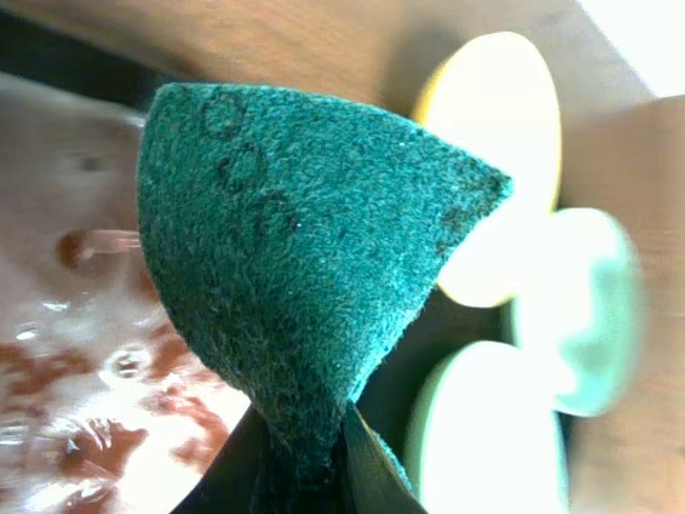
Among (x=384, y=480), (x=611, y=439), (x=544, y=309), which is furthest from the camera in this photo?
(x=611, y=439)

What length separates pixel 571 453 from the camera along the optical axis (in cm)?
50.9

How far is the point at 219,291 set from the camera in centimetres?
8.4

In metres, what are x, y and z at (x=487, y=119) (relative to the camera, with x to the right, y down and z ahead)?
(0.108, -0.104, 0.358)

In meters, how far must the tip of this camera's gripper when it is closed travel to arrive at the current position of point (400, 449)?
0.231

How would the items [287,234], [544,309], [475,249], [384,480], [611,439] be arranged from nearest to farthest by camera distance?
[384,480], [287,234], [475,249], [544,309], [611,439]

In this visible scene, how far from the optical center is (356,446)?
0.071 metres

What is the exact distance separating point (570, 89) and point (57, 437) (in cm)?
62.7

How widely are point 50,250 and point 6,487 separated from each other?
8.2cm

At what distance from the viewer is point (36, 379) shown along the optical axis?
153 millimetres

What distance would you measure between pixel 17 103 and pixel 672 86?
996mm

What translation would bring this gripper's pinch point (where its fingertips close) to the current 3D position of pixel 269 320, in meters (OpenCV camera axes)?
(-0.004, -0.023, -0.013)

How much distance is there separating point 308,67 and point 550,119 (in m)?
0.228

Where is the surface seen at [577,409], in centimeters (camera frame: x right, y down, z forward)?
(21.5, 14.0, 44.5)

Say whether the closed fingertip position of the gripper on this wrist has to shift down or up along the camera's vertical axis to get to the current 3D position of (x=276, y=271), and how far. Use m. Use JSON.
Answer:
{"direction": "up", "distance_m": 0.031}

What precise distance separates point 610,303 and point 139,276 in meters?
0.476

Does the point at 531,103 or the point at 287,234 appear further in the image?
the point at 531,103

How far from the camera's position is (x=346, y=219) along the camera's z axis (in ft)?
0.280

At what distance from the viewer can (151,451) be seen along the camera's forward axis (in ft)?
0.596

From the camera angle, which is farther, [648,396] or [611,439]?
[648,396]

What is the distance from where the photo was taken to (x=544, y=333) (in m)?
0.456

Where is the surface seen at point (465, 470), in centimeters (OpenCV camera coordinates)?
(9.0, 15.7, 34.9)

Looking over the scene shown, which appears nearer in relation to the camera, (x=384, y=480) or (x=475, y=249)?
(x=384, y=480)

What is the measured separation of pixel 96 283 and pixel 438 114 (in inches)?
9.12

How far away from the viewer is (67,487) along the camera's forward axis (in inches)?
6.23

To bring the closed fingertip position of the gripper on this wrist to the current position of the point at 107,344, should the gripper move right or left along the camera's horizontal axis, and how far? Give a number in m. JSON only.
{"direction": "left", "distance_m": 0.081}

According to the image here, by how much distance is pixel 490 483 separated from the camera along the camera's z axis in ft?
1.229
